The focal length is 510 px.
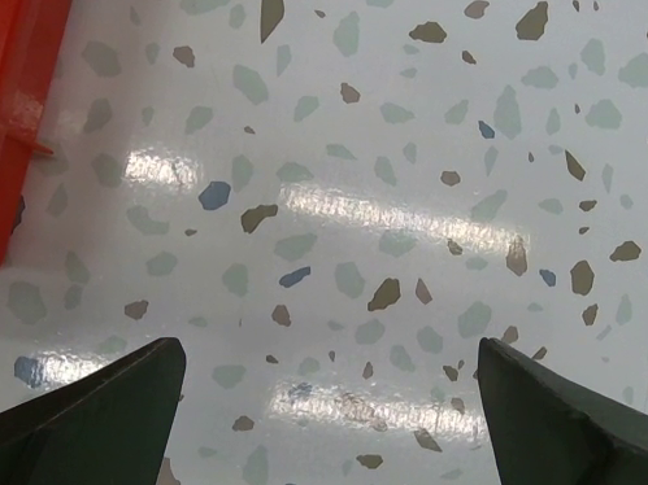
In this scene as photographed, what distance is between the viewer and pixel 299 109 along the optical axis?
0.248m

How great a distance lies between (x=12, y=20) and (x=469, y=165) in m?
0.197

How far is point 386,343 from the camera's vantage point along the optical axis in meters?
0.252

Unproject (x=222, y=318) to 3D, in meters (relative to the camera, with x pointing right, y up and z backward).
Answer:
(-0.048, -0.036, -0.242)

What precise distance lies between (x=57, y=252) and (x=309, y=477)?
0.159 meters

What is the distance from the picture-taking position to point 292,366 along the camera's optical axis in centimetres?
24.6

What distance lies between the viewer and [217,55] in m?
0.243

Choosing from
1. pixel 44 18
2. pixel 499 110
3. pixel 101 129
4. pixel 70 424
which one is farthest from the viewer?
pixel 499 110

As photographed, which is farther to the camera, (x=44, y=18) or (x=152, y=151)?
(x=152, y=151)

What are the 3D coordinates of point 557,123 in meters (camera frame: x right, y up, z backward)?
(0.125, 0.063, -0.264)

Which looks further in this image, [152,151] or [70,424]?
[152,151]

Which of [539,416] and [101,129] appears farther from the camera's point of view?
[101,129]

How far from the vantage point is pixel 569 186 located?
26.5 centimetres

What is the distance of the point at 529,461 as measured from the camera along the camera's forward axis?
0.333 feet

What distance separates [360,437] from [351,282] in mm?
79

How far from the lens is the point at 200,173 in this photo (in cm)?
24.2

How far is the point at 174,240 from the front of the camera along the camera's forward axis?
0.240m

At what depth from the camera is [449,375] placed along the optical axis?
0.256 metres

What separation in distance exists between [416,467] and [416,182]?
147mm

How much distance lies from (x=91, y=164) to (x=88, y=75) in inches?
1.55

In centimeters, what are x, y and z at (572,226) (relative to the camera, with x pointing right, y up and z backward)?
(13.4, 0.9, -26.5)

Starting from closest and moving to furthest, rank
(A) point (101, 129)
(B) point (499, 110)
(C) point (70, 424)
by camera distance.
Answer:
(C) point (70, 424) < (A) point (101, 129) < (B) point (499, 110)

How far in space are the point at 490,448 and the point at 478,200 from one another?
0.431 feet
